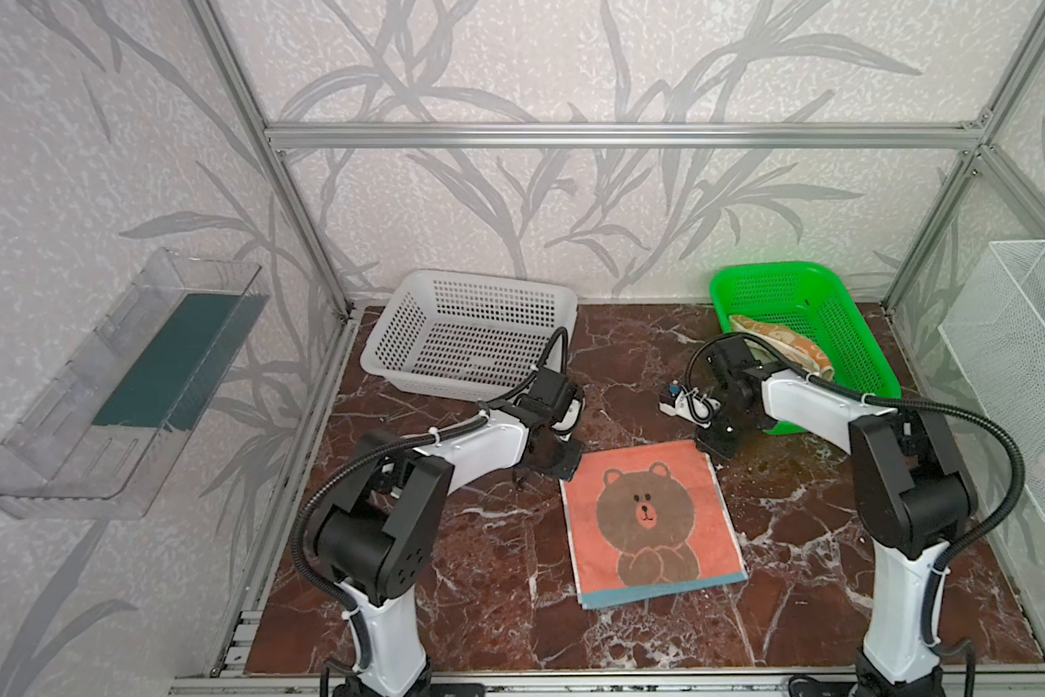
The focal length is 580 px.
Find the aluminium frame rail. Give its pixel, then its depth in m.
(277, 135), 0.959 m
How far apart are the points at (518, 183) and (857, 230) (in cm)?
67.5
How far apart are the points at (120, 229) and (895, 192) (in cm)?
121.9
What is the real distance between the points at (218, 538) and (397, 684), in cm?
44.7
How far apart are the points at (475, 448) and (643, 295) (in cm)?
74.2
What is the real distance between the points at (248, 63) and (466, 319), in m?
0.554
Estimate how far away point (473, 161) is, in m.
1.030
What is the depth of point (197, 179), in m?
0.838
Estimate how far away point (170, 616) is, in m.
0.778
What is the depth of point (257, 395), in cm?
98.5
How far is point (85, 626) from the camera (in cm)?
65.4
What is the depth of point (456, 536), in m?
0.916
